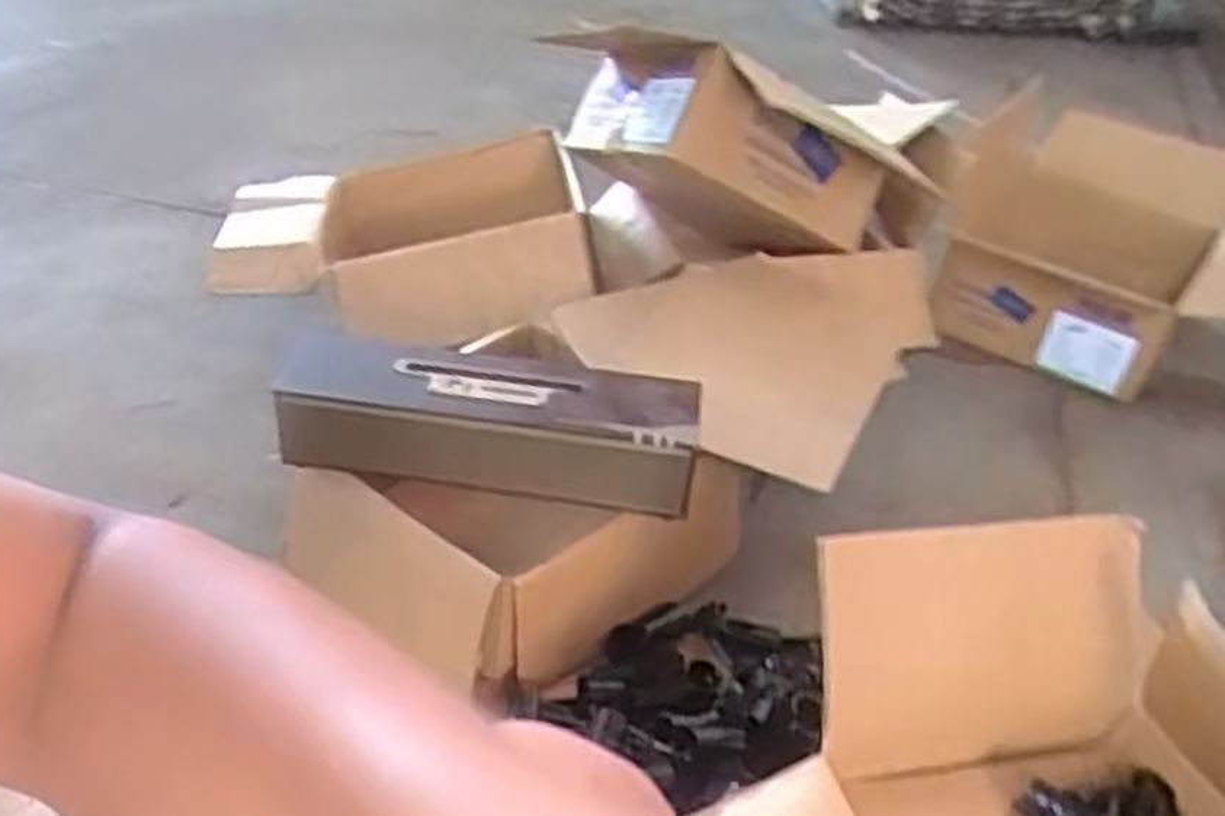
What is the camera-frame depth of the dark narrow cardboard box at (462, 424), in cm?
98.0
